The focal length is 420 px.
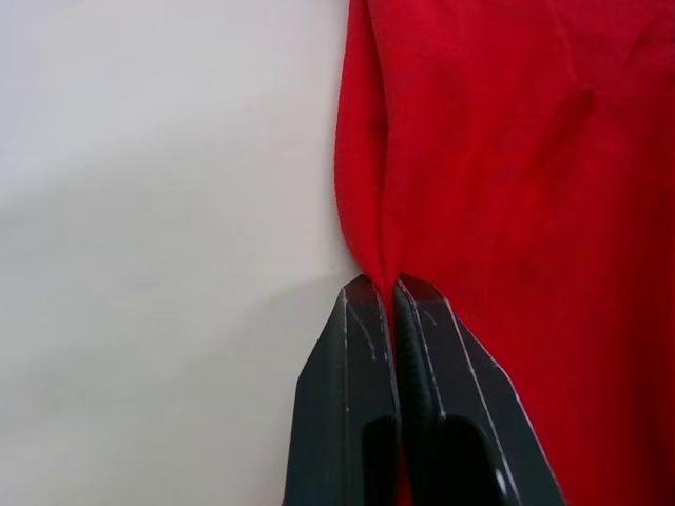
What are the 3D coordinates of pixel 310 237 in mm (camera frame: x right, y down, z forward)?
(-7, -4, 104)

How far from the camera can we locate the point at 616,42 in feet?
0.42

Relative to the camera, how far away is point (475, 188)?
107 mm

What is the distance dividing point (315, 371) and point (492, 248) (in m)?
0.06

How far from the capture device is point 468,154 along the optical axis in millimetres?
109

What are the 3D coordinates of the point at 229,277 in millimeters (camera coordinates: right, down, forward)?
(-27, 6, 104)

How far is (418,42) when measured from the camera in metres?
0.12

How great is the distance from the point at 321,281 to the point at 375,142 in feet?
0.13

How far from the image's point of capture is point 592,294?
99mm

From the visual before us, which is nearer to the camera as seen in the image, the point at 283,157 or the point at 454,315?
the point at 454,315

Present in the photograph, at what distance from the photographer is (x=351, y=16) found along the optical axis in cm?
13.0

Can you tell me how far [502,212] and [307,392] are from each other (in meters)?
0.07

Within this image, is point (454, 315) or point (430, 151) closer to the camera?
point (454, 315)

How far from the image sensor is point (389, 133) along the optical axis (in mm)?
105

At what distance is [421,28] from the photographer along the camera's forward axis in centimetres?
11.8

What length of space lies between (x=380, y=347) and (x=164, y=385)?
0.191 feet

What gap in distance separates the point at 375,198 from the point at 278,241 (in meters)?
0.03

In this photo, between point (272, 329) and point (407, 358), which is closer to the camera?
point (407, 358)

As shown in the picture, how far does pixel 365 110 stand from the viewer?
4.39 inches

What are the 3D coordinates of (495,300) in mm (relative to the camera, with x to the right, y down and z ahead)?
(37, 12, 98)
